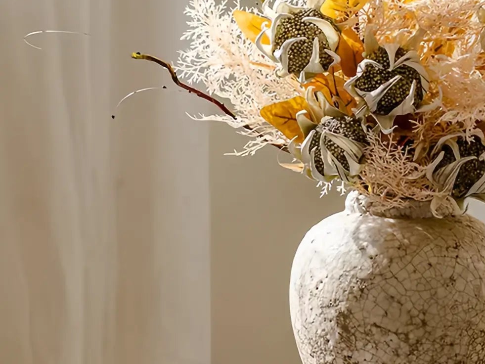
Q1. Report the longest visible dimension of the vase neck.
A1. 0.13 m

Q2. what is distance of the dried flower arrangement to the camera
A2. 2.11 m

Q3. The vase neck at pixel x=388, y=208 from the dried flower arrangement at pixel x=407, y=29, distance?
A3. 0.22 m

